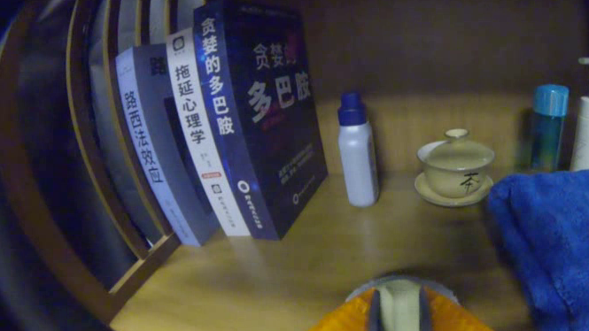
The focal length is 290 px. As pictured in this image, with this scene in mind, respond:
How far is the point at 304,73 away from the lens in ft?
1.157

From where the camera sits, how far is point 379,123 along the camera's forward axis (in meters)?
0.362

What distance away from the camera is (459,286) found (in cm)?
16.9

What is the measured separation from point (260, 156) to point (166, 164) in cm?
10.4

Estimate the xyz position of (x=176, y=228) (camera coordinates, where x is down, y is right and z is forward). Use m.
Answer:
(0.077, -0.143, 0.311)

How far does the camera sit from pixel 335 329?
93 mm

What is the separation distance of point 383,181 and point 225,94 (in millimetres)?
231

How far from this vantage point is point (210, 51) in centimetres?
23.0

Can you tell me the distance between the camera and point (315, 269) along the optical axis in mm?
236

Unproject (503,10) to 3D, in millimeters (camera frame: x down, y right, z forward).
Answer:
(-231, 226, 236)

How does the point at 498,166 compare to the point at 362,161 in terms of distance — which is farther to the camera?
the point at 498,166

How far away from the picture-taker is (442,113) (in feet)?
1.065

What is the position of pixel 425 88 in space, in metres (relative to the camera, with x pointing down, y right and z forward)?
(-0.112, 0.155, 0.321)

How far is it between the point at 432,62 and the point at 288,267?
307mm

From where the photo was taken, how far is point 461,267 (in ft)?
0.606

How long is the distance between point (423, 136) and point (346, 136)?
0.131 m

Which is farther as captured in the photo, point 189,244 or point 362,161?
point 189,244

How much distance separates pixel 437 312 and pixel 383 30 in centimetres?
34.3

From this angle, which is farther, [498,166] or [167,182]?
[498,166]

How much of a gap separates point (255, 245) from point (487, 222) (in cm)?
23.5

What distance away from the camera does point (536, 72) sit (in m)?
0.250
